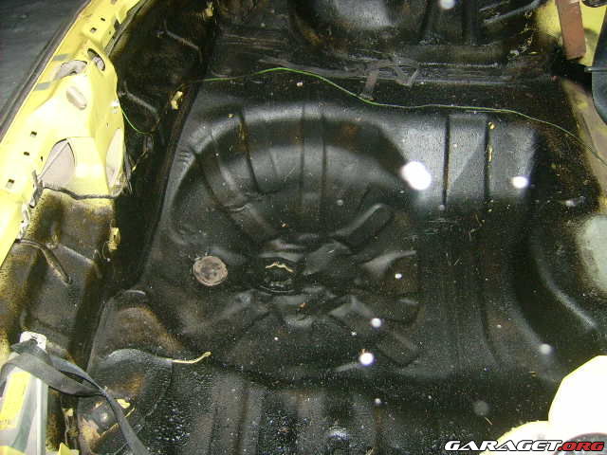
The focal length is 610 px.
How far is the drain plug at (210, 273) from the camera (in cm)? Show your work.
Edges: (192, 271), (228, 271)
True size ≈ 5.8 cm
Apparent size = 228 - 192 = 36 px
Depth = focal length * true size / apparent size = 610 * 5.8 / 36 = 98.3 cm
